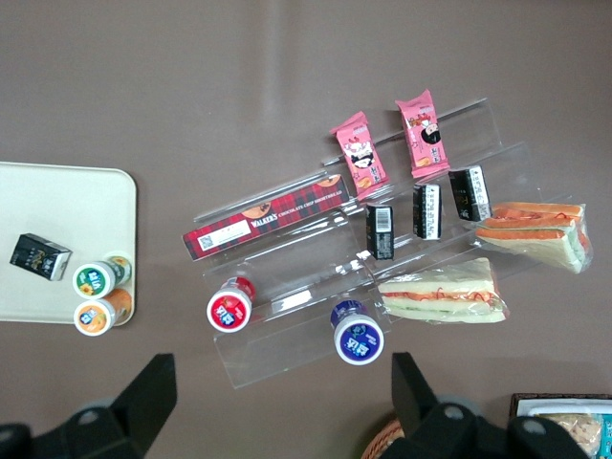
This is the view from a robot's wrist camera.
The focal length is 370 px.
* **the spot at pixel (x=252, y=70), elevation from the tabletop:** 0.0 cm
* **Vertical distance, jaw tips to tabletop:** 47.6 cm
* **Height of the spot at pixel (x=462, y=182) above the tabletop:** 12.7 cm
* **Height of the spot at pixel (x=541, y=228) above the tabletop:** 22.9 cm
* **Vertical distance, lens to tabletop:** 62.5 cm
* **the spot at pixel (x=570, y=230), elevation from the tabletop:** 25.5 cm
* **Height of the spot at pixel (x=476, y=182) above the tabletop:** 14.2 cm
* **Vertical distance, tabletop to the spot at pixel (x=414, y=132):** 6.4 cm
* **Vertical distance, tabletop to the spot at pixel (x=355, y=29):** 0.0 cm
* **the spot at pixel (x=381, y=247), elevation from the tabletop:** 13.7 cm
